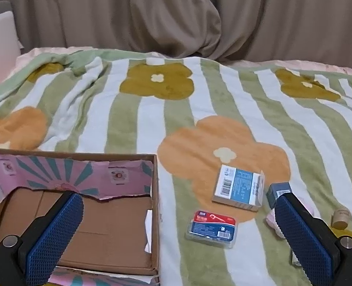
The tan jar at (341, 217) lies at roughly 31.5 cm from the camera.
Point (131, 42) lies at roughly 101.2 cm from the camera.
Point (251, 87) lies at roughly 75.5 cm from the camera.
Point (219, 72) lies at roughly 81.6 cm from the camera.
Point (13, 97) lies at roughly 52.8 cm from the camera.
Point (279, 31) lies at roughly 94.8 cm from the camera.
